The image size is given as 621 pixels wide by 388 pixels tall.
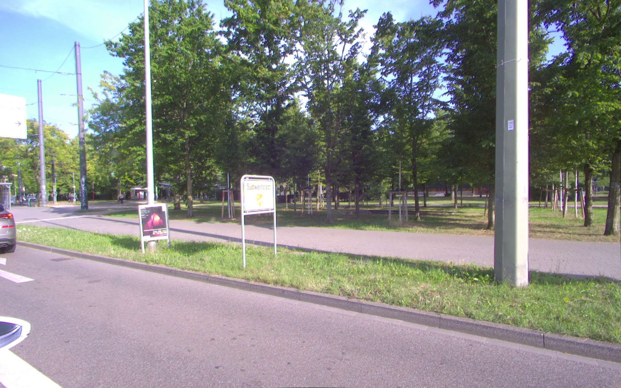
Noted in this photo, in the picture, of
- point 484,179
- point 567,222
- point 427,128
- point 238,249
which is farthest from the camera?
point 567,222

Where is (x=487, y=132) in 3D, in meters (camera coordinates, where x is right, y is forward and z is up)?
(6.25, 11.24, 2.30)

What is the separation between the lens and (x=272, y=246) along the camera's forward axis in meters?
8.23

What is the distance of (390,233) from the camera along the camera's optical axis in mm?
9747

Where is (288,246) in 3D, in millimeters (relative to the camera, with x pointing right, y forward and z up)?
(-575, 8096, -1140)

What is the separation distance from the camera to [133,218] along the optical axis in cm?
1762

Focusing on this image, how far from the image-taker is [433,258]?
6.47 m

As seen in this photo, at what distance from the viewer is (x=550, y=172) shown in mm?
11191

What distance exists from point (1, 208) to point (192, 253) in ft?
19.0

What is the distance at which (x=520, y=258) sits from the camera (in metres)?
4.54

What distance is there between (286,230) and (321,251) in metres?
4.05

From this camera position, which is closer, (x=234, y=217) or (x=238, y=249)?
(x=238, y=249)

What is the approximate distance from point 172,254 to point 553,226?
1271 cm

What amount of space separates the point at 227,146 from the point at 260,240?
829cm

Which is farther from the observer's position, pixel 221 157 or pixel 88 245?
pixel 221 157

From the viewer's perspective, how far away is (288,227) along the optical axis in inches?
469

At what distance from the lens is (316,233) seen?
1020 centimetres

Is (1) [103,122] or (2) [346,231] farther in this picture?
(1) [103,122]

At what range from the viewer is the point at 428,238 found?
28.5ft

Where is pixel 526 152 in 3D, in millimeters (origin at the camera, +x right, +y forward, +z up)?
(3068, 4525, 656)

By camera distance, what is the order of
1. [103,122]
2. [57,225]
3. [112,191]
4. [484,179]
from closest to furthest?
[484,179], [57,225], [103,122], [112,191]

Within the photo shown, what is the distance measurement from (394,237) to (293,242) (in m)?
2.87

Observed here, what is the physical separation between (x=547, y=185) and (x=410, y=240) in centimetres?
404
